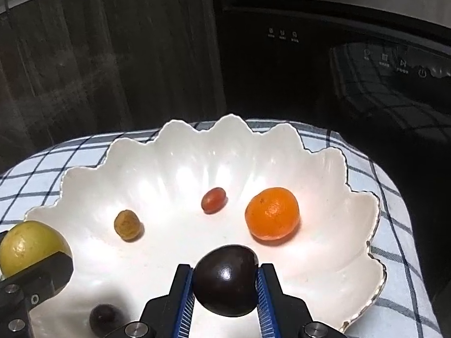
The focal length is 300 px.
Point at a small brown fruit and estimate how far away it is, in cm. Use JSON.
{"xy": [126, 224], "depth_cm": 27.0}
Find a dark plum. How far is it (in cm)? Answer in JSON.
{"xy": [228, 279], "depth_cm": 11.0}
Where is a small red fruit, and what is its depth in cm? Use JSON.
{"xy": [213, 199], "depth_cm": 29.1}
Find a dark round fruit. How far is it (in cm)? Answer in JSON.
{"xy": [105, 317], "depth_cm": 19.3}
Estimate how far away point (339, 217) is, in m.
0.22
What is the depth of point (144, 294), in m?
0.23
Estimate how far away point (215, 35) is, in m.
0.60
